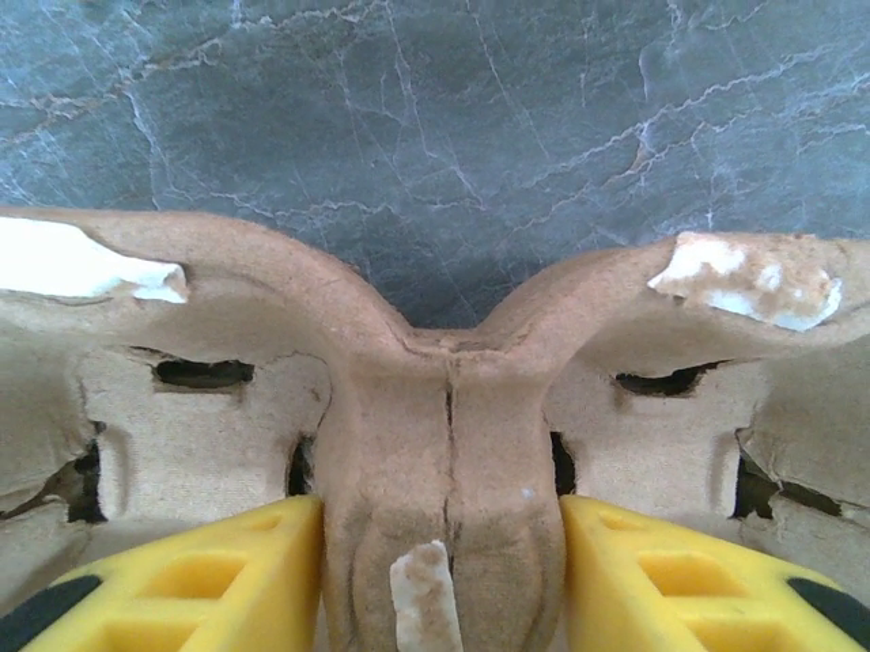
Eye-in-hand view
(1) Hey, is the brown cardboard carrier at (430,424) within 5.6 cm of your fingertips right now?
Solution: Yes
